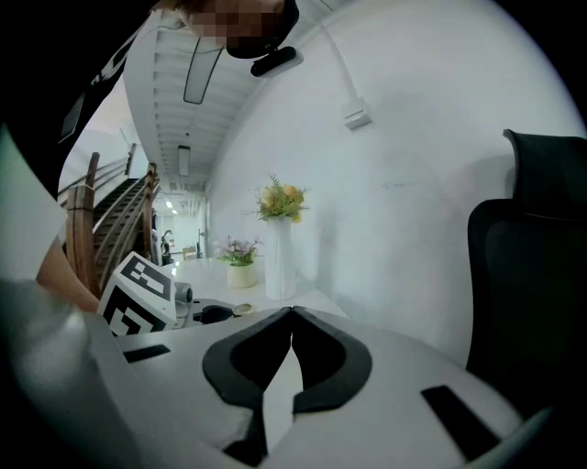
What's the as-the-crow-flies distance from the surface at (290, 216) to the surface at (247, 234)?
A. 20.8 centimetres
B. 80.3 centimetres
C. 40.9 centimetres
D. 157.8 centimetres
B. 80.3 centimetres
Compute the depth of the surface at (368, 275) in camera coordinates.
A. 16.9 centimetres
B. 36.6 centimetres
B. 36.6 centimetres
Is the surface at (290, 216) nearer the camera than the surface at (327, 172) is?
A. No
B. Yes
B. Yes
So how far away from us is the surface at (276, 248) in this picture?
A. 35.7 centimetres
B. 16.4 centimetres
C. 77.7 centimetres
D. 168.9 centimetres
A. 35.7 centimetres
